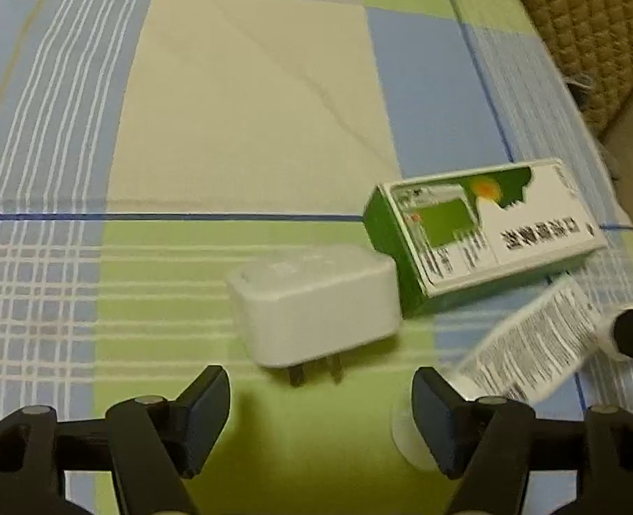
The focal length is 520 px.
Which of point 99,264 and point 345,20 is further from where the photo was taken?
point 345,20

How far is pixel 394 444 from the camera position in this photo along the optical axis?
0.654 ft

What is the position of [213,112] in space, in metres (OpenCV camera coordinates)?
(-0.054, -0.076, 0.261)

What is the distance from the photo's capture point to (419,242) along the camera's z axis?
0.701ft

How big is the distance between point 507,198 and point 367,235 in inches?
2.77

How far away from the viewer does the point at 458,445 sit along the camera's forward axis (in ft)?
0.34

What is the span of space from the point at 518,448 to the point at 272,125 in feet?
0.72

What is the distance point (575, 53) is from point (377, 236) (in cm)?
59.5

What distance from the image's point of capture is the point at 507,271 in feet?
0.71

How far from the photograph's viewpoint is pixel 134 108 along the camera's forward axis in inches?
9.93

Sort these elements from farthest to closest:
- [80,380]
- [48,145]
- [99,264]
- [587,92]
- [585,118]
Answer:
[585,118] → [587,92] → [48,145] → [99,264] → [80,380]

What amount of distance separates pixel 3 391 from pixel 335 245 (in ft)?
0.51

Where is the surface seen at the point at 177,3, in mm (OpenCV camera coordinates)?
(-90, -163, 296)

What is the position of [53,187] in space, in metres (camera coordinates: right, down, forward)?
(-0.125, -0.033, 0.222)

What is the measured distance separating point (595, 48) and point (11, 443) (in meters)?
0.79

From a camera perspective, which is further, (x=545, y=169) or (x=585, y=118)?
(x=585, y=118)

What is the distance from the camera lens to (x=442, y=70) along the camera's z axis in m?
0.32

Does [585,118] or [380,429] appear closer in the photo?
[380,429]

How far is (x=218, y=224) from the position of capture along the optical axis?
233mm

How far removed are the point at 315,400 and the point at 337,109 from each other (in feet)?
0.52

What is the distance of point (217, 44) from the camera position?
0.935 ft

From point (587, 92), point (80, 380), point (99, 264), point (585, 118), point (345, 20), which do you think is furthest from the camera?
point (585, 118)

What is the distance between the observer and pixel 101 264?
21.2 cm
